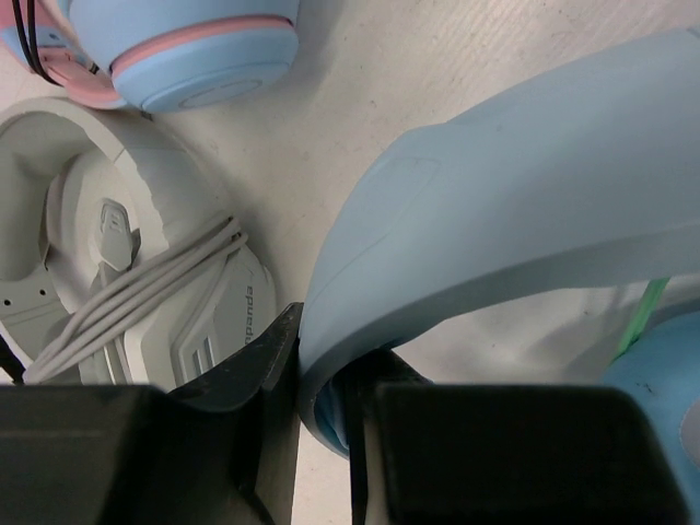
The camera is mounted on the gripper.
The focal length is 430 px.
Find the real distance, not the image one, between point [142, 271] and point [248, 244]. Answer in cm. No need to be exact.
Around 8 cm.
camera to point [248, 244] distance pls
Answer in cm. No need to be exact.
Around 24 cm.
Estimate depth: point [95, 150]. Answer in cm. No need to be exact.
Around 25 cm.
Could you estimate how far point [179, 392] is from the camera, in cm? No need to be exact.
Around 8 cm.
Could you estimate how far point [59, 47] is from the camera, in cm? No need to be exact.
Around 21 cm.
